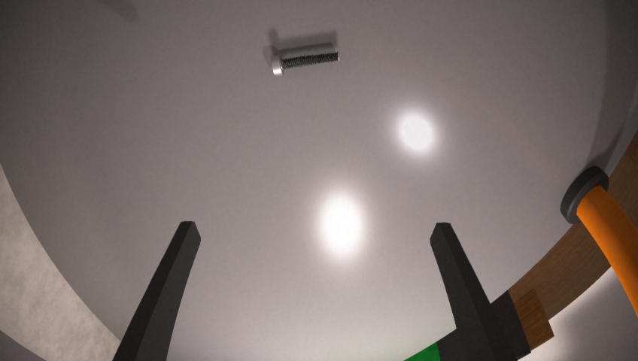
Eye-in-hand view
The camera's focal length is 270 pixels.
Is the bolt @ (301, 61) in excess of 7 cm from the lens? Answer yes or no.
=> Yes.
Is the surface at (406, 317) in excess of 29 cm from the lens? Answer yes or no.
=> Yes.
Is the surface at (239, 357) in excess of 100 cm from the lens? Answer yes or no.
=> No.
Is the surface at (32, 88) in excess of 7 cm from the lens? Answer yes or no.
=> Yes.
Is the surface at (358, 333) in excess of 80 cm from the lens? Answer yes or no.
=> No.
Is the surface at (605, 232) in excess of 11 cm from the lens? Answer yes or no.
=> Yes.
